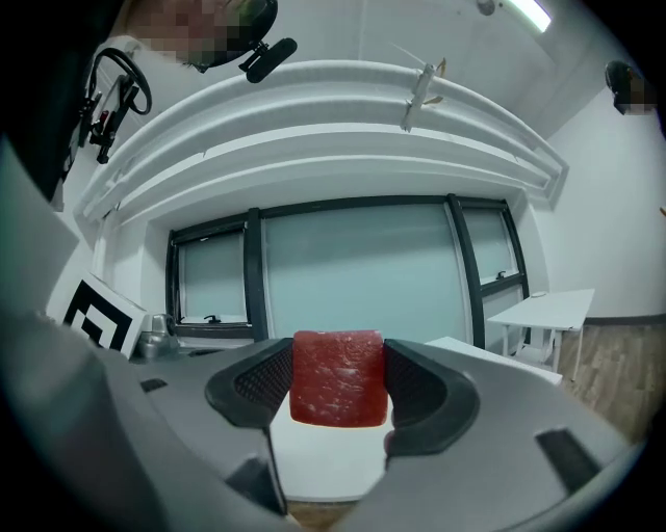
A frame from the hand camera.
Say which is more distant from the camera: the point at (203, 244) or the point at (292, 130). Use a full sentence. Answer: Between the point at (203, 244) and the point at (292, 130), the object deeper in the scene is the point at (203, 244).
Which is the more distant of the point at (462, 298) and the point at (437, 177)? Use a full sentence. Answer: Between the point at (462, 298) and the point at (437, 177), the greater distance from the camera belongs to the point at (462, 298).
Give the depth of the point at (276, 262) relative to the camera. Use a full sentence. Answer: The distance between the camera and the point at (276, 262) comes out to 42.0 in.
Please report the distance between the lens and the point at (280, 195). Use a full sentence. Answer: From the lens, the point at (280, 195) is about 37.7 in away.
